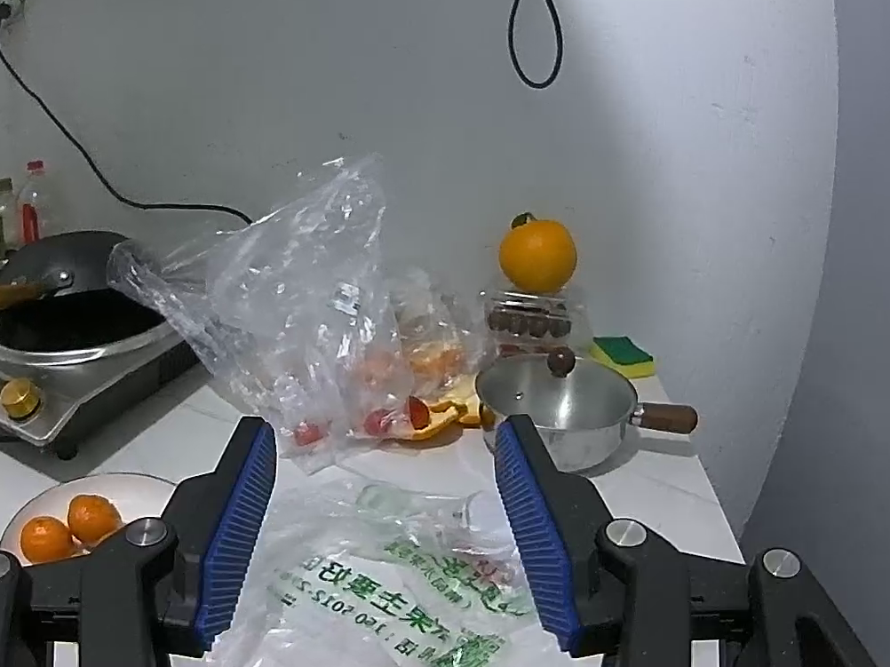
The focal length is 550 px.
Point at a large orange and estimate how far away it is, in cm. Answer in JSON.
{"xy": [537, 254], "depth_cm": 62.4}
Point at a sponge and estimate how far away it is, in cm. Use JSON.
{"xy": [622, 353], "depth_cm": 70.8}
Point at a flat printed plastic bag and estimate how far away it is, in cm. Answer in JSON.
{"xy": [393, 609], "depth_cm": 33.5}
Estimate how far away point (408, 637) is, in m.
0.310
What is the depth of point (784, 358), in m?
0.694
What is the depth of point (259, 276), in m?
0.519
